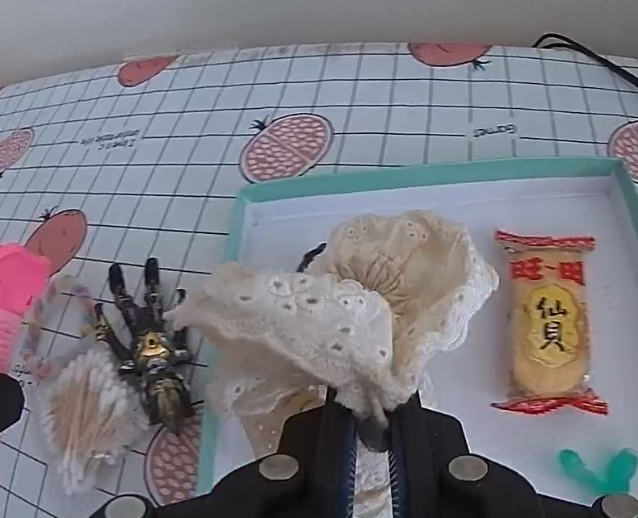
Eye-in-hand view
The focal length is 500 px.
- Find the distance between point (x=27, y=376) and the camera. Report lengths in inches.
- roughly 9.6 inches
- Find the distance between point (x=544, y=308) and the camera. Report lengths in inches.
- roughly 8.3 inches
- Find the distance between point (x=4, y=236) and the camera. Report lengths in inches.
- roughly 11.6 inches
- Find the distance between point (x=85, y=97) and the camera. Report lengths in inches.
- roughly 14.7 inches
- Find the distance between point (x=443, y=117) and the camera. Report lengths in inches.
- roughly 12.7 inches
